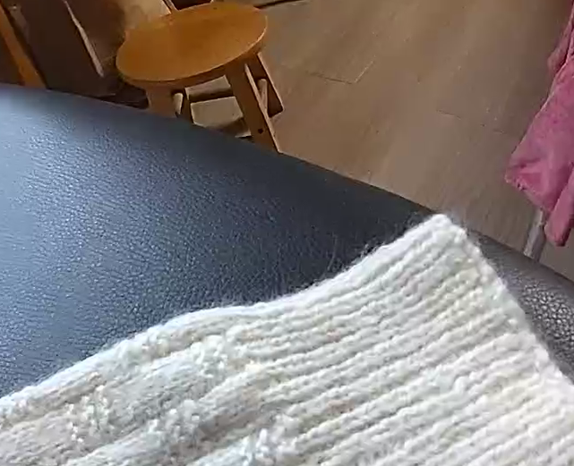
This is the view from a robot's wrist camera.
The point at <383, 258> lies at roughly 5.9 inches from the camera.
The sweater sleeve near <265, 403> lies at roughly 4.7 inches from the camera.
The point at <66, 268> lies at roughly 7.0 inches from the camera.
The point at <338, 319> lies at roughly 5.4 inches from the camera.
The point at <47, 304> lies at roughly 6.7 inches from the camera.
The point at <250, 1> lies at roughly 52.6 inches from the camera.
